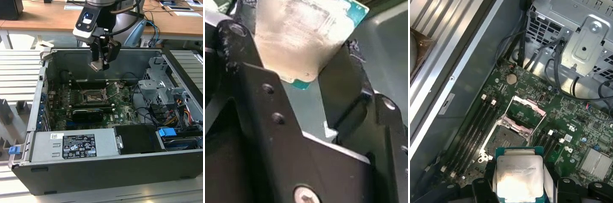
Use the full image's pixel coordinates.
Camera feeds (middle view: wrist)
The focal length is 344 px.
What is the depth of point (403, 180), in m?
0.081
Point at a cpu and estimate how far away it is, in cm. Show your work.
Position in the image: (304, 34)
Endpoints: (256, 4), (337, 50)
Span in the image = √((337 - 256)² + (50 - 4)²) = 93 px
Real span ≈ 4.1 cm
Depth = focal length × real span / span in the image = 344 × 4.1 / 93 = 15.2 cm
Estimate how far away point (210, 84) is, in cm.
11.0
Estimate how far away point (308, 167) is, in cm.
6.9
